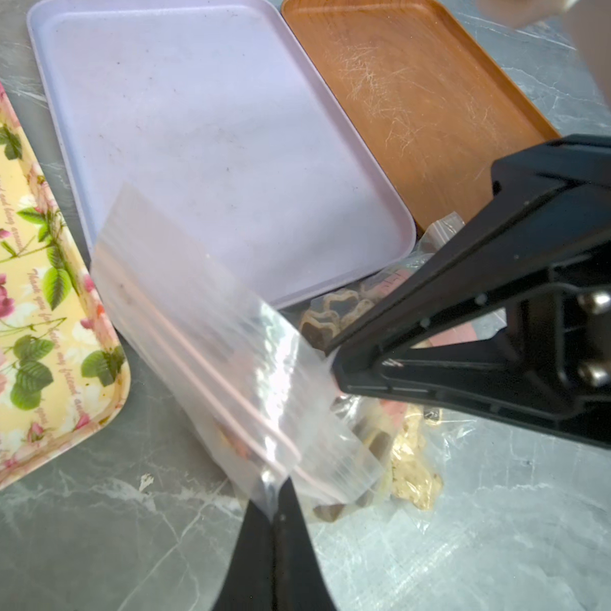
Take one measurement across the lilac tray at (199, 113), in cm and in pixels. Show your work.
Real span ≈ 22.3 cm
Edges: (70, 178), (339, 105)
Span in pixels = sqrt((339 - 70)^2 + (178 - 105)^2) = 279 px
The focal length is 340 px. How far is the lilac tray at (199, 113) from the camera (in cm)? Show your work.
Depth = focal length * real span / span in pixels = 340 * 22.3 / 279 = 27.2 cm
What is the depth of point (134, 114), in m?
0.263
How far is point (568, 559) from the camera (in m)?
0.194
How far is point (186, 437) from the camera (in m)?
0.182
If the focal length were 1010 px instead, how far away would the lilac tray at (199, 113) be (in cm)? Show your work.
Depth = focal length * real span / span in pixels = 1010 * 22.3 / 279 = 80.7 cm
